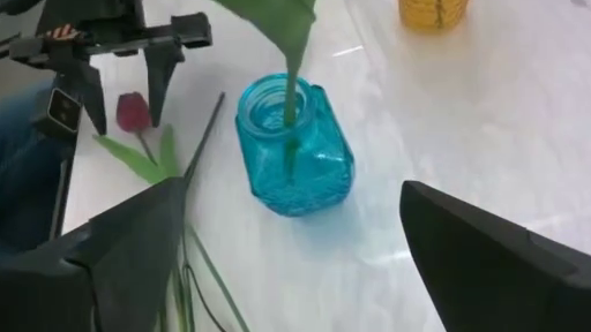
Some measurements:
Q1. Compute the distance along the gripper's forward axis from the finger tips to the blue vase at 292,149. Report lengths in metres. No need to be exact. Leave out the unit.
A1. 0.11

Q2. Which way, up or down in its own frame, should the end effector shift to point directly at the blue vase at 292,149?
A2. down

